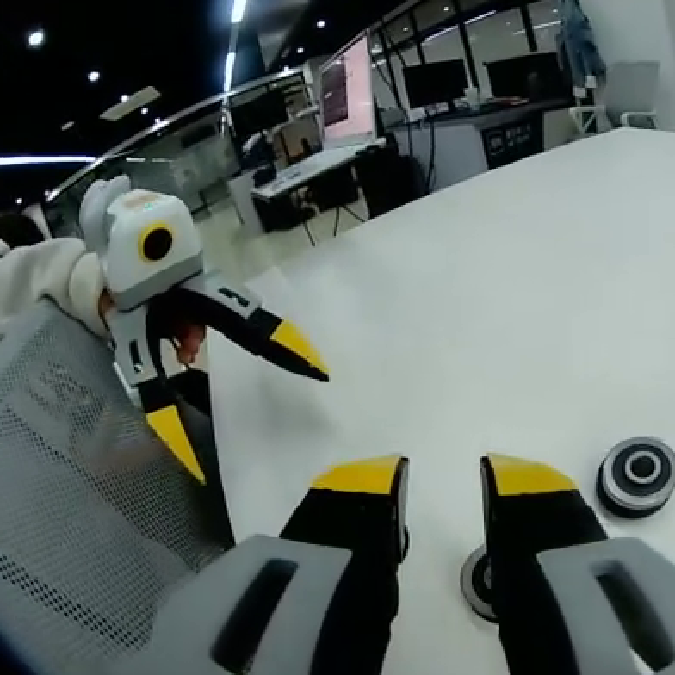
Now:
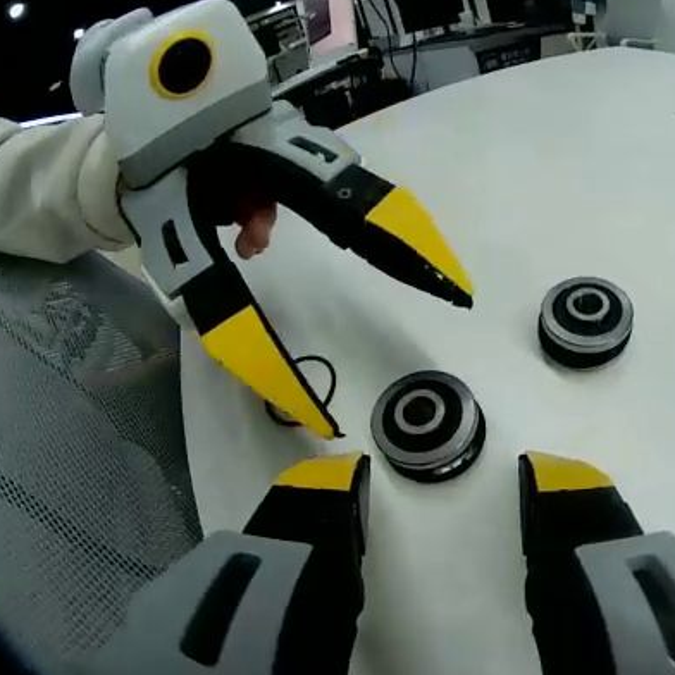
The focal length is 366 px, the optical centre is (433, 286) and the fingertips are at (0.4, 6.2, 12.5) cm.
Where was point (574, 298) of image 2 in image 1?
[631, 462]
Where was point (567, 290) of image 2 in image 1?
[623, 452]
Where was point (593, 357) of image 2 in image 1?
[643, 512]
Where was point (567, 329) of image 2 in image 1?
[623, 491]
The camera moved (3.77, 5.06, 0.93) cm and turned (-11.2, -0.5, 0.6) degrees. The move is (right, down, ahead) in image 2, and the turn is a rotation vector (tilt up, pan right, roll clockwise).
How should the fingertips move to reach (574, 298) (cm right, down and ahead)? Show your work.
Match in image 1: (631, 462)
Lens distortion: too large to triangulate
Depth ≈ 14.9 cm
Right of the camera ≈ 6.0 cm
Down from the camera ≈ 0.5 cm
Offset = (right, down, depth) − fingertips = (6.0, 0.5, 14.9) − (0.4, 6.2, 12.5) = (5.6, -5.7, 2.4) cm
Would closing now pinch that exact spot? no
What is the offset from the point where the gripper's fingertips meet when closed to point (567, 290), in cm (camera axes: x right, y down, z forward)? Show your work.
Match in image 1: (623, 452)
Lens distortion: too large to triangulate
Depth ≈ 15.7 cm
Right of the camera ≈ 6.0 cm
Down from the camera ≈ 0.2 cm
Offset = (right, down, depth) − fingertips = (6.0, 0.2, 15.7) − (0.4, 6.2, 12.5) = (5.6, -6.0, 3.2) cm
Would closing now pinch that exact spot? no
